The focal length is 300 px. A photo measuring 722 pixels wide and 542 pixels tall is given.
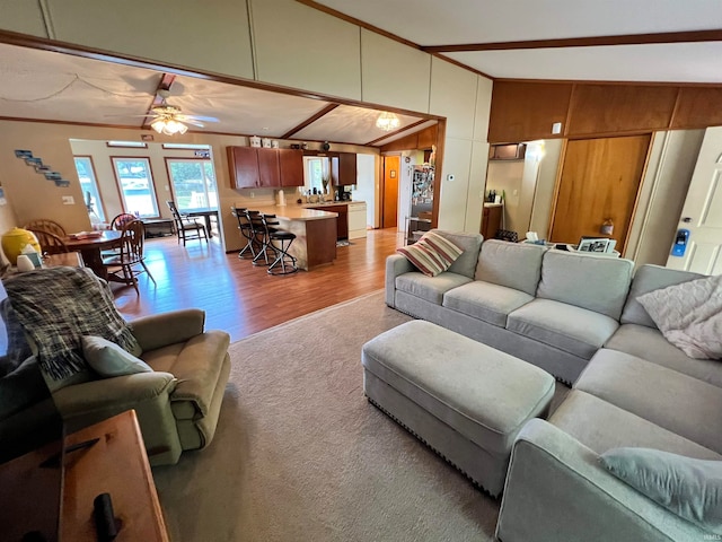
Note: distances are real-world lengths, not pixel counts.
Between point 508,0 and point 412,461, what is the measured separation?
3.30 metres

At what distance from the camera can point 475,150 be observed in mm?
5066

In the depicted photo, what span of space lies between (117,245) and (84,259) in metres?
0.53

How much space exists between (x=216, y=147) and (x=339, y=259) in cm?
311

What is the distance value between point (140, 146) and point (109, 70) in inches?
226

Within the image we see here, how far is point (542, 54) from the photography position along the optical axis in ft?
11.2

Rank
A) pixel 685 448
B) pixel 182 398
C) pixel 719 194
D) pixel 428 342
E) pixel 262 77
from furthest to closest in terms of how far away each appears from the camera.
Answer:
1. pixel 719 194
2. pixel 262 77
3. pixel 428 342
4. pixel 182 398
5. pixel 685 448

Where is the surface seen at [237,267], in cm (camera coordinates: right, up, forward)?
(-212, 7, 513)

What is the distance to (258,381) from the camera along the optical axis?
87.7 inches

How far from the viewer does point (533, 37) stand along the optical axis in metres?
3.01

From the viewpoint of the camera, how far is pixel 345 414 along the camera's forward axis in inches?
75.4

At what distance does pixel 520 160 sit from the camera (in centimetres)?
621

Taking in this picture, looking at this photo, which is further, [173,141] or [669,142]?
[173,141]

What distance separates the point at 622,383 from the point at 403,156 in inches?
283

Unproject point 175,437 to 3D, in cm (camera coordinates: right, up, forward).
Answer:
(-94, -85, 152)

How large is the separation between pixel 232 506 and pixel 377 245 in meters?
5.50

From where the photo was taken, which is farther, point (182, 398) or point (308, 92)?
point (308, 92)

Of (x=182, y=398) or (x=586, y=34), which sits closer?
(x=182, y=398)

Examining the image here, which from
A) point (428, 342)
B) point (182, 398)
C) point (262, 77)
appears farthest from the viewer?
point (262, 77)

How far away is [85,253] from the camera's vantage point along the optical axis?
4.00m

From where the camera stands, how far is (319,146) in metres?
6.79

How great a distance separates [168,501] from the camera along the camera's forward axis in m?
1.41

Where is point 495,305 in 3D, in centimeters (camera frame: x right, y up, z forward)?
(110, -28, 245)
